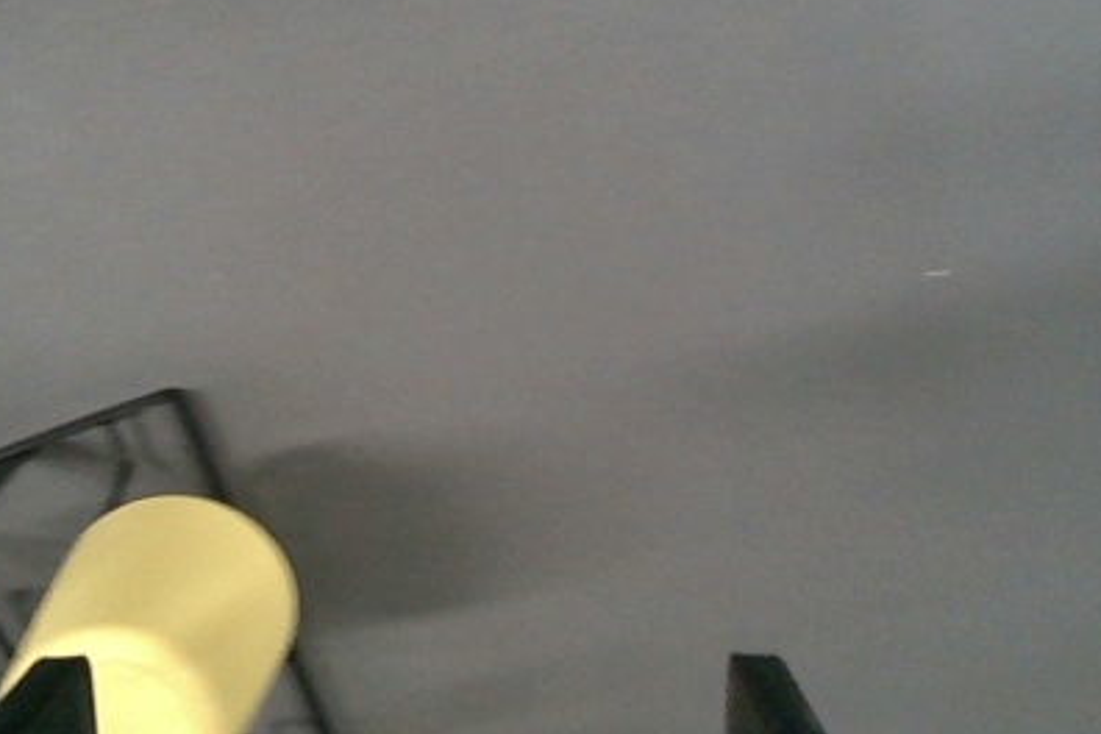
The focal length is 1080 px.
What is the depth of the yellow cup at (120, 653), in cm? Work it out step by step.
Real span ≈ 6.5 cm
Opposite edges: (38, 612), (254, 720)
Span in pixels = √((254 − 38)² + (720 − 612)²) = 241 px
Depth = focal length × real span ÷ span in pixels = 1080 × 6.5 ÷ 241 = 29.1 cm
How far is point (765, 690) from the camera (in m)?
0.137
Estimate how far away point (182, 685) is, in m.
0.265
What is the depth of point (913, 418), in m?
0.421
